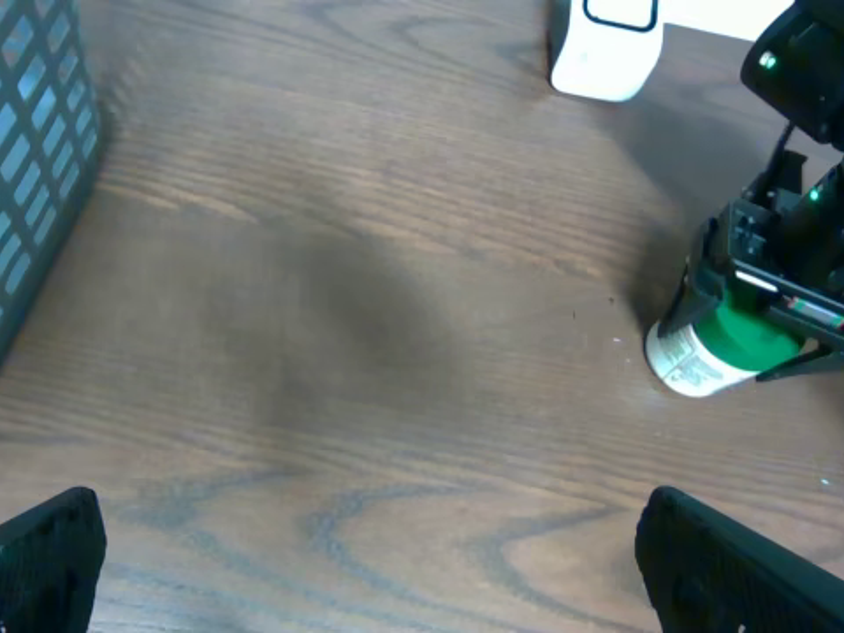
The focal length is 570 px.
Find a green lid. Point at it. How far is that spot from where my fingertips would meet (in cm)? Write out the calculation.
Where the fingertips would meet: at (361, 519), depth ≈ 9.5 cm
Green lid: at (742, 340), depth ≈ 36.0 cm
Ahead = object depth - fingertip depth = 36.0 - 9.5 = 26.5 cm
Right of the fingertips ≈ 23.9 cm
Down from the fingertips ≈ -1.9 cm
Total distance = √(ahead² + right² + down²) = √(26.5² + 23.9² + (-1.9)²) = 35.7 cm
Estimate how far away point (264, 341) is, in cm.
40.1
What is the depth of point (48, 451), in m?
0.351
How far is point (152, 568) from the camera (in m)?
0.334
